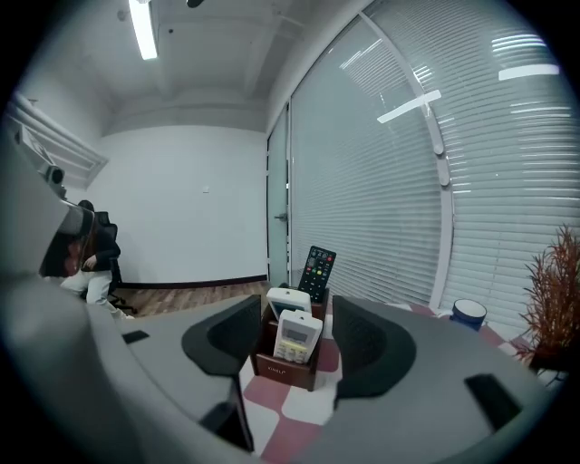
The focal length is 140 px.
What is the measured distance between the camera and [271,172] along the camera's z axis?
6.055 feet

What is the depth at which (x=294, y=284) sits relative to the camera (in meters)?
1.25

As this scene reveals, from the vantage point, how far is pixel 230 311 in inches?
2.57

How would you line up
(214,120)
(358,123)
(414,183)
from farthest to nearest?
1. (214,120)
2. (358,123)
3. (414,183)

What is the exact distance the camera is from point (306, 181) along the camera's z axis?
3.245 feet

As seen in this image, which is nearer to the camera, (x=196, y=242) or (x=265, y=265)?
(x=196, y=242)

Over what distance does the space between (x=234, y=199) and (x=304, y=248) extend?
1.45 m

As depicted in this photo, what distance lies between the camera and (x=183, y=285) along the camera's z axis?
169.0cm

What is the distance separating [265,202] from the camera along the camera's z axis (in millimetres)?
2120

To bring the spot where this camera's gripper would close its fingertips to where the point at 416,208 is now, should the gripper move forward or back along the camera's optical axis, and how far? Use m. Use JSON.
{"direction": "forward", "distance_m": 0.255}

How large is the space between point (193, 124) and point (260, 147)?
1184mm

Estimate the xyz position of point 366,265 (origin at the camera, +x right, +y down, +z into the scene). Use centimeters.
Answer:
(32.4, 14.9, 55.6)

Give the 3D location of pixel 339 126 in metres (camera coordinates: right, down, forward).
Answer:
(0.260, -0.593, 0.642)

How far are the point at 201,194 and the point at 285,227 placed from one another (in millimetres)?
1406

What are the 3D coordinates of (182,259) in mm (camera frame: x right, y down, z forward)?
(-1638, 419, 1690)

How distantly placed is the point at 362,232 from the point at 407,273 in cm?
24.9

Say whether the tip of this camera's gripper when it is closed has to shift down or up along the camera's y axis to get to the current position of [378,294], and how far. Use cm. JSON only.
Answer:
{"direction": "down", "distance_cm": 21.0}

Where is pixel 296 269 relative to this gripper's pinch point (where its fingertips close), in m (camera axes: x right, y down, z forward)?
(0.039, 0.286, 1.080)

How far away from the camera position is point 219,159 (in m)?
1.79

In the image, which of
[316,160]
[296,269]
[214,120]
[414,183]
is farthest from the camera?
[214,120]

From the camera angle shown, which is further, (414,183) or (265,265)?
(265,265)

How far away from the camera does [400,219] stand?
419mm

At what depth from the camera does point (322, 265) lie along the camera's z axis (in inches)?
9.49

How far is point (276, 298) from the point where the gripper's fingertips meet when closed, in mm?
69

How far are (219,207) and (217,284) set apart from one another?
3.853 feet

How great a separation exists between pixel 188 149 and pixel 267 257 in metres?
2.11

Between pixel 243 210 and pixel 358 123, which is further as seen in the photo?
pixel 243 210
